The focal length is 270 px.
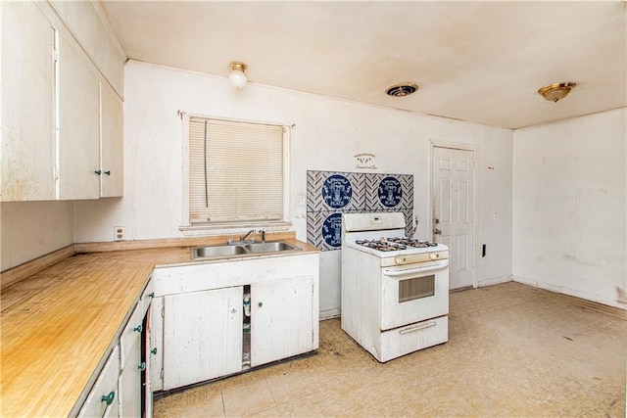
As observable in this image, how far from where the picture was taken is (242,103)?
2670mm

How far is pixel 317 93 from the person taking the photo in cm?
297

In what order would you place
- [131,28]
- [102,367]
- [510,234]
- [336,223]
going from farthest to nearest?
[510,234] > [336,223] > [131,28] > [102,367]

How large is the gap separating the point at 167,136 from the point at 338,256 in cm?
210

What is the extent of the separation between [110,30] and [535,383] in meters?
3.90

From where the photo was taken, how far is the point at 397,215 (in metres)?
3.25

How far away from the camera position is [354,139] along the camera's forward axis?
127 inches

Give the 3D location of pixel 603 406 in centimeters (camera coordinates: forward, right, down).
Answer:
(179, 190, 129)

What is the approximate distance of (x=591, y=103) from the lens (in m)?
3.18

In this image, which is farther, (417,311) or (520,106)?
(520,106)

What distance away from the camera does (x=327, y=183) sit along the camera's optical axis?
3074 millimetres

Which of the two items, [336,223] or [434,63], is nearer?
[434,63]

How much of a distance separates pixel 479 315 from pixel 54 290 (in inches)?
148

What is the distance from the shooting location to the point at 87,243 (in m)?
2.17

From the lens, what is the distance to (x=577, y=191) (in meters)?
3.72

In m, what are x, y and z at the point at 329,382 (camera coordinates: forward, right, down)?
(2.04, 0.12, 1.29)

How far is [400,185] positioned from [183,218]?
8.29ft

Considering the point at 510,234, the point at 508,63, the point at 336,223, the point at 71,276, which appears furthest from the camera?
the point at 510,234

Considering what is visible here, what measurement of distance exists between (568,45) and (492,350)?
2.52 metres

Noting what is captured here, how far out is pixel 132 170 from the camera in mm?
2311

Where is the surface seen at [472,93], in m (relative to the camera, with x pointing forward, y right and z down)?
(2.96, 1.71, -1.25)

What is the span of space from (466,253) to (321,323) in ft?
8.14

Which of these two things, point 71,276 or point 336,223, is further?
point 336,223
